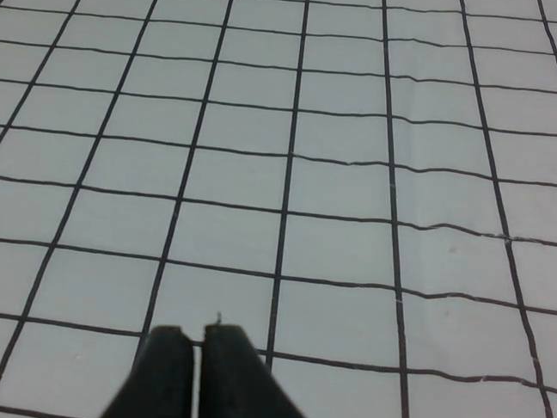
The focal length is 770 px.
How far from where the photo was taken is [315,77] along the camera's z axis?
0.432 m

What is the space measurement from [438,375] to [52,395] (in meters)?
0.140

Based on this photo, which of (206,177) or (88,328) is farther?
(206,177)

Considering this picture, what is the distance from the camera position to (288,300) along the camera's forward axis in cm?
31.4

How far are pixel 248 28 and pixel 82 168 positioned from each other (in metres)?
0.157

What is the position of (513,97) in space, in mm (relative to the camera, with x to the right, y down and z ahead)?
(124, -60, 433)

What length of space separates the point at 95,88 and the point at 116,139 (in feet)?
0.153

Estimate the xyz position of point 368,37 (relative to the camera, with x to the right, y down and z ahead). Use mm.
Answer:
(53, -102, 469)

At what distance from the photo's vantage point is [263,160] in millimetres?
376

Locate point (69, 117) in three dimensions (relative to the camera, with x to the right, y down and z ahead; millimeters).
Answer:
(-107, -47, 389)

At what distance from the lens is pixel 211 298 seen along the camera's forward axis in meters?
0.311

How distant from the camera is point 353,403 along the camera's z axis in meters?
0.282

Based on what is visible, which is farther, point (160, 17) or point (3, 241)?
point (160, 17)

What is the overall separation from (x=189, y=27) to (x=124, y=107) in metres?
0.089

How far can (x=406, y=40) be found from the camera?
0.469m

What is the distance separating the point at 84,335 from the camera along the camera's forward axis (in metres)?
0.292

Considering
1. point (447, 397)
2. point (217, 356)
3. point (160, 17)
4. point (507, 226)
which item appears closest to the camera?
point (217, 356)

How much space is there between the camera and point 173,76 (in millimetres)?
423

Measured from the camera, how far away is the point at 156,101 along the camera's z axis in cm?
40.5

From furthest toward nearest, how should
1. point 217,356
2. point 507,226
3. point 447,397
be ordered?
point 507,226, point 447,397, point 217,356

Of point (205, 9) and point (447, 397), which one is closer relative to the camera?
point (447, 397)

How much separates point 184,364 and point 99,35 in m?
0.380

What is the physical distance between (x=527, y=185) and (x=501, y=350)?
0.102 m
